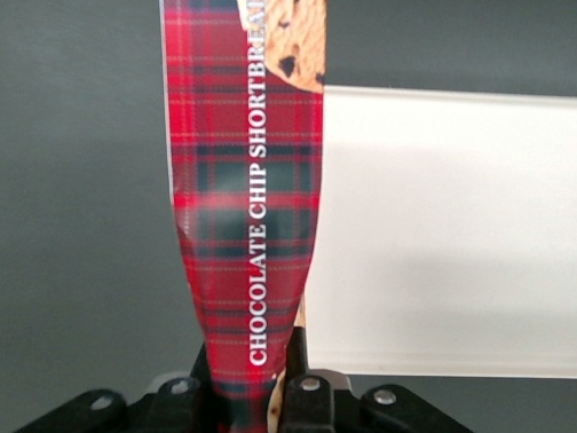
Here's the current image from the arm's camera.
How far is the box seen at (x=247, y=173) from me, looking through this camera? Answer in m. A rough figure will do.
0.11
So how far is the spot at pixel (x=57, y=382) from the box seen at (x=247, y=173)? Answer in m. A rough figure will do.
0.42
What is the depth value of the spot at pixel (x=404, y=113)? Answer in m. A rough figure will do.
0.40
